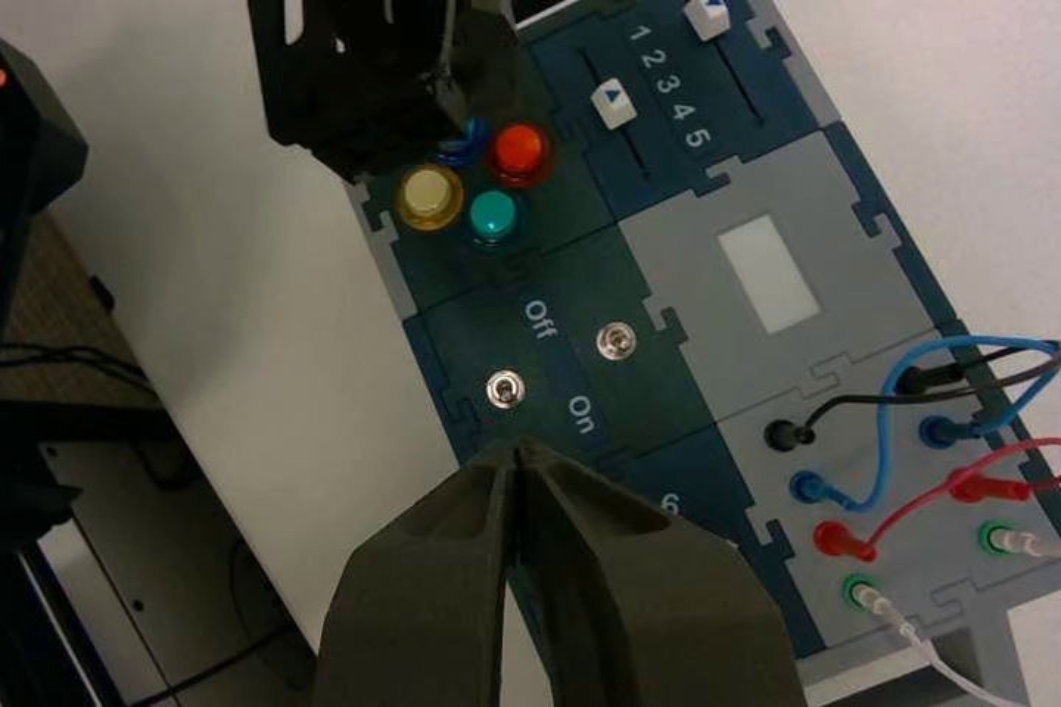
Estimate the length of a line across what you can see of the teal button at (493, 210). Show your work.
True span ≈ 2.5 cm
Edge pixels: (493, 190), (493, 245)
Span in the image = 245 - 190 = 55 px
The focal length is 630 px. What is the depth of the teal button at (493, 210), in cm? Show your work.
Distance = focal length × true span / span in the image = 630 × 2.5 / 55 = 28.6 cm
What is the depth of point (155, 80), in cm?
43.5
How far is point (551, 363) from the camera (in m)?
0.280
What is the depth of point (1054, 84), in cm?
34.5
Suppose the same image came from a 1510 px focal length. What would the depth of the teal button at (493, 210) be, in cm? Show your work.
Distance = focal length × true span / span in the image = 1510 × 2.5 / 55 = 68.6 cm
